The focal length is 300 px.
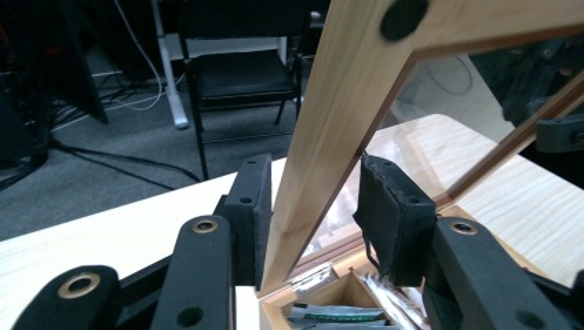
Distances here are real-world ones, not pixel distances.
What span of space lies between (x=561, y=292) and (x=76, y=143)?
71.72 inches

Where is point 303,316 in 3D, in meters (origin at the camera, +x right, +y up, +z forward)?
(0.009, -0.109, 0.214)

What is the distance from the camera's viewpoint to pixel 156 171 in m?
1.37

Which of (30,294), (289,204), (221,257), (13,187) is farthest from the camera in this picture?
(13,187)

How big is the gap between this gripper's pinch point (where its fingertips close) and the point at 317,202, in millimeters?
15

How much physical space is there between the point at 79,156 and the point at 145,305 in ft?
5.46

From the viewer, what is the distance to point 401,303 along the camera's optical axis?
0.775 feet

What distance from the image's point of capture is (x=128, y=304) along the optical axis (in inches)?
2.43

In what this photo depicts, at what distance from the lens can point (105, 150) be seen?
145.9 cm

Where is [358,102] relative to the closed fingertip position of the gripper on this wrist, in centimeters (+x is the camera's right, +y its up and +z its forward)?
(0.8, 2.4, -3.5)

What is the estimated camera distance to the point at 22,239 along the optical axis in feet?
1.11

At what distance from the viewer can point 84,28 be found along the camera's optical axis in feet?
5.42

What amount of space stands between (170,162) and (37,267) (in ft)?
3.78

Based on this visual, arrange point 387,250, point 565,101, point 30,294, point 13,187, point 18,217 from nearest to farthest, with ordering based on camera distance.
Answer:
point 387,250 → point 565,101 → point 30,294 → point 18,217 → point 13,187

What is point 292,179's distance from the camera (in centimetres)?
11.5

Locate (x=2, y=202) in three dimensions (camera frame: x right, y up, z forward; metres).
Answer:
(-1.135, -0.148, 1.164)

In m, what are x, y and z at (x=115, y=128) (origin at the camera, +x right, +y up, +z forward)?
(-0.954, 0.198, 1.604)

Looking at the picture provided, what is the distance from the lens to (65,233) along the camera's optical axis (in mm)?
348

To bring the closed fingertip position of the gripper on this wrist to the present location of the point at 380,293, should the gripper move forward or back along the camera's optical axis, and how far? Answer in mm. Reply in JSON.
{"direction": "forward", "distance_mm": 123}

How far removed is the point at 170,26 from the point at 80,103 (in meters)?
0.61

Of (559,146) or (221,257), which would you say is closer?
(221,257)

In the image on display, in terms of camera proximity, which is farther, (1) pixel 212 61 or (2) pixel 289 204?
(1) pixel 212 61

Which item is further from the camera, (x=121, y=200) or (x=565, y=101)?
(x=121, y=200)

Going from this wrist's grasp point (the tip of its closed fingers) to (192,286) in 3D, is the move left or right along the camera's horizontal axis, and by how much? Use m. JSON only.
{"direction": "left", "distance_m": 0.027}

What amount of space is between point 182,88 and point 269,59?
2.777ft

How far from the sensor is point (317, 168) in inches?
3.81
